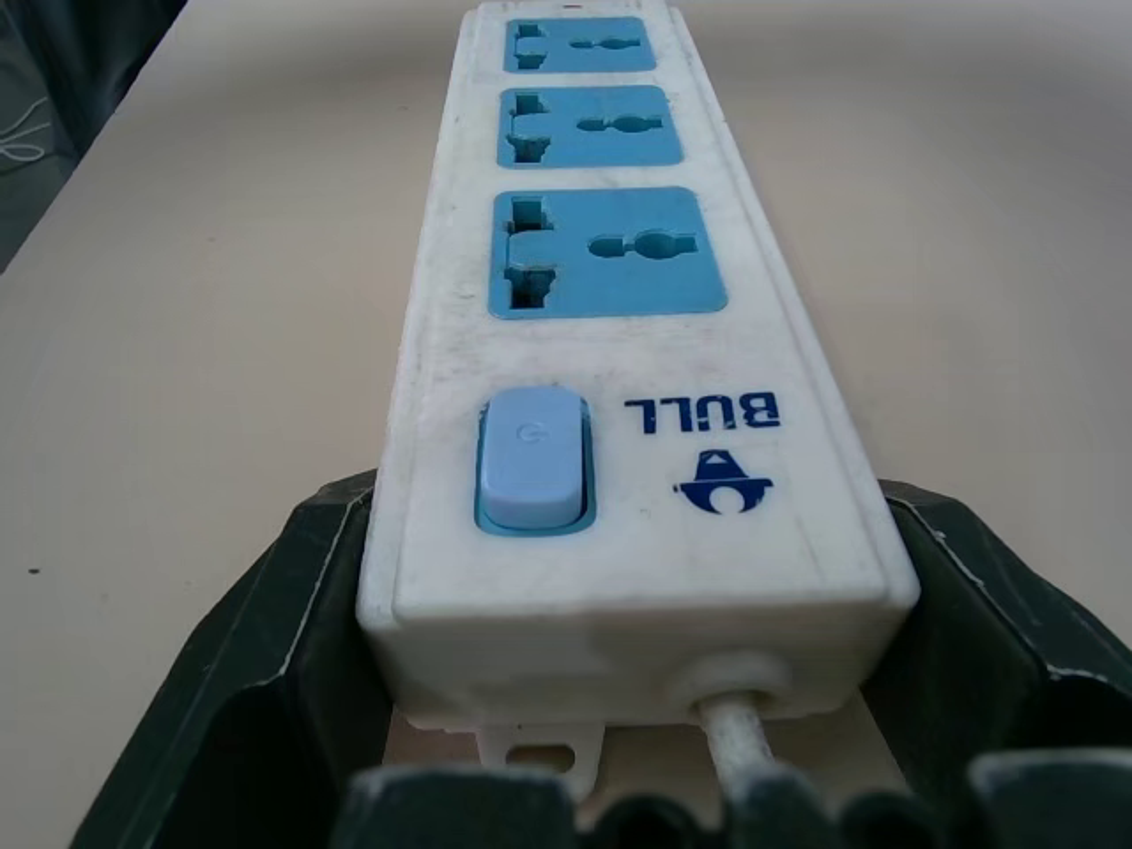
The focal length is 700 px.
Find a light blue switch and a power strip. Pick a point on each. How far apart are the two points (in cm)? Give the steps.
Light blue switch: at (533, 460), depth ≈ 7.1 cm
Power strip: at (630, 529), depth ≈ 6.8 cm
Gap across the image ≈ 1.2 cm
Depth gap = 7.1 − 6.8 = 0.3 cm
Total distance = √(gap across the image² + depth gap²) = √(1.2² + 0.3²) = 1.2 cm
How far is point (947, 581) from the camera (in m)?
0.065
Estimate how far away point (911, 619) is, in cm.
6.9
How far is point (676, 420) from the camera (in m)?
0.077
